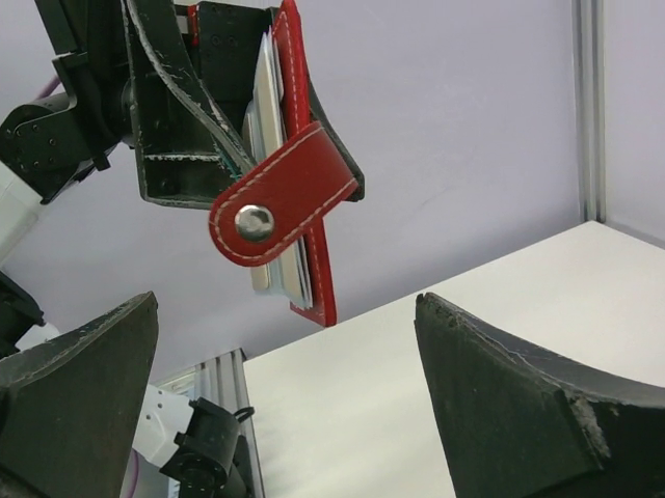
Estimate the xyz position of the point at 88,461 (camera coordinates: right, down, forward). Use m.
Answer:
(-0.053, 0.047, 0.093)

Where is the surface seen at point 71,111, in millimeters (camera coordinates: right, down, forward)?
(-174, -92, 282)

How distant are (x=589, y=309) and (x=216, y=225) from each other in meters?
0.701

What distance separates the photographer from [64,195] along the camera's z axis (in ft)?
2.110

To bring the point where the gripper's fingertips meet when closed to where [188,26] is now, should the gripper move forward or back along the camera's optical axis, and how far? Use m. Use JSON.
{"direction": "forward", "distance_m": 0.078}

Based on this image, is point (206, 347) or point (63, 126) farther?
point (206, 347)

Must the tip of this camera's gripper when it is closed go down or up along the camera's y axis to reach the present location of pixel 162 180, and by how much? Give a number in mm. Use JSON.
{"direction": "up", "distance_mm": 52}

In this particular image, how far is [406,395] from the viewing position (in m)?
0.631

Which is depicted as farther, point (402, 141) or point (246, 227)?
point (402, 141)

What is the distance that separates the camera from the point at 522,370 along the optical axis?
8.6 cm

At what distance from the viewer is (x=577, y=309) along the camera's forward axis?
0.689 metres

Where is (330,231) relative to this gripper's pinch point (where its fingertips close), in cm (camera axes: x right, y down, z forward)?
(1.1, -4.7, 63.6)

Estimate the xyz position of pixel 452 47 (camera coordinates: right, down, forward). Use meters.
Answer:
(0.184, -0.314, 0.716)

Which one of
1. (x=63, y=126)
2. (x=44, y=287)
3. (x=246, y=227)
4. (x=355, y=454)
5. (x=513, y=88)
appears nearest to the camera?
(x=246, y=227)

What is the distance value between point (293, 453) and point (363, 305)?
1.096 feet

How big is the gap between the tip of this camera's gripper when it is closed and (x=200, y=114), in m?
0.097

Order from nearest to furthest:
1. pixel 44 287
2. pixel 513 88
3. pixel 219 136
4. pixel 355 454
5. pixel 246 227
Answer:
pixel 246 227 < pixel 219 136 < pixel 355 454 < pixel 44 287 < pixel 513 88

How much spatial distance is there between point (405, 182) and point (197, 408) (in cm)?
49.8

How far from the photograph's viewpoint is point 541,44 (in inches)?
29.61

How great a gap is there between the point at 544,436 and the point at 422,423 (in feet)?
1.798

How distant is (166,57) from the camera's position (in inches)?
7.75

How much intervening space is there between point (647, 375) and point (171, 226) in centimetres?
67.3

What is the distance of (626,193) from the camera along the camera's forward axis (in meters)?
0.826

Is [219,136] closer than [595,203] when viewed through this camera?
Yes

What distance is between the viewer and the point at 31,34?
55.0 centimetres

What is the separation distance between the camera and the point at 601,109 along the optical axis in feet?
2.622
